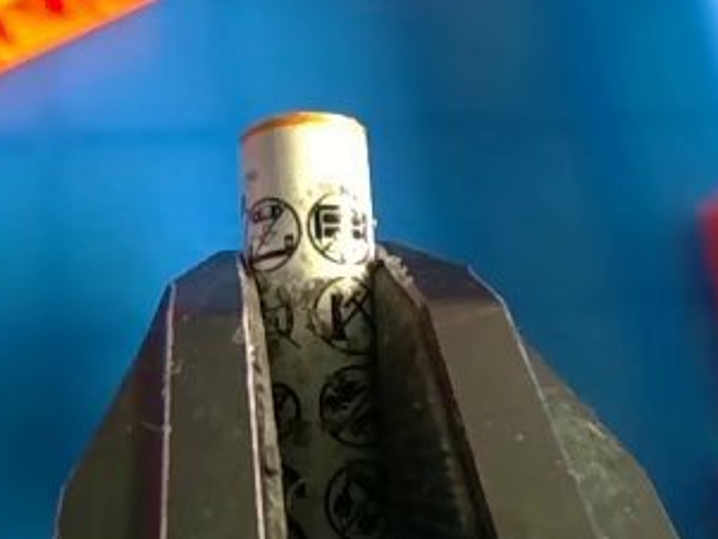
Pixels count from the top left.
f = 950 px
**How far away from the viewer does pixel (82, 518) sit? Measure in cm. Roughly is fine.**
6

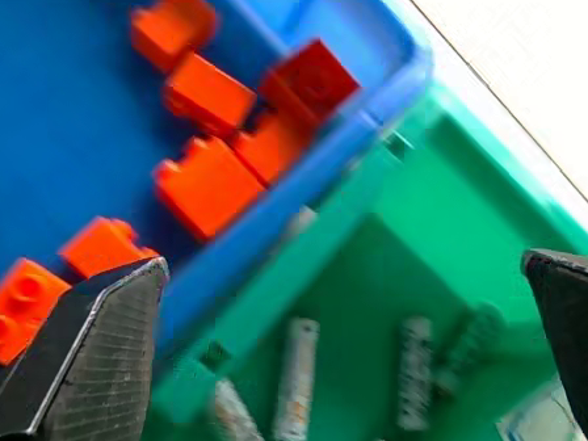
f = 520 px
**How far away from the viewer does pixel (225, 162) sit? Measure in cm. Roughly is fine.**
20

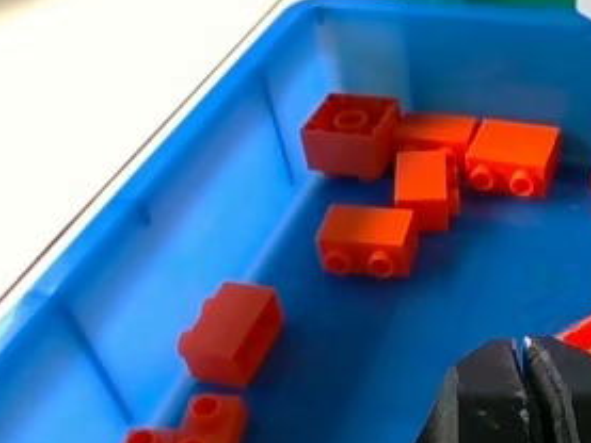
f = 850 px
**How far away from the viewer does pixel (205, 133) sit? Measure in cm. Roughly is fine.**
28

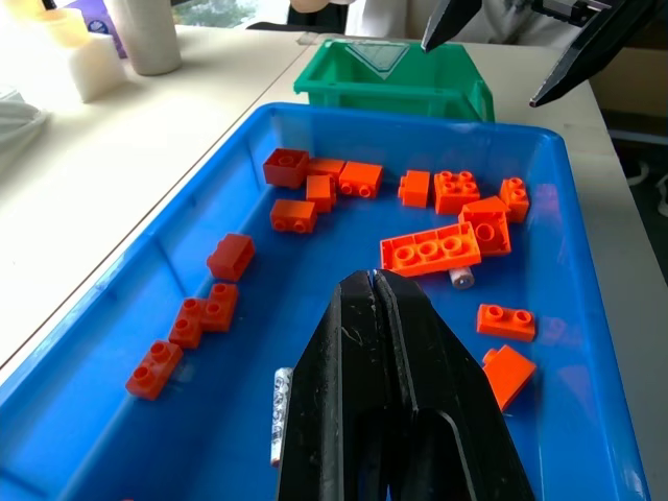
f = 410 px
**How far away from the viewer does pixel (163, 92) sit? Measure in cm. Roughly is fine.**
52

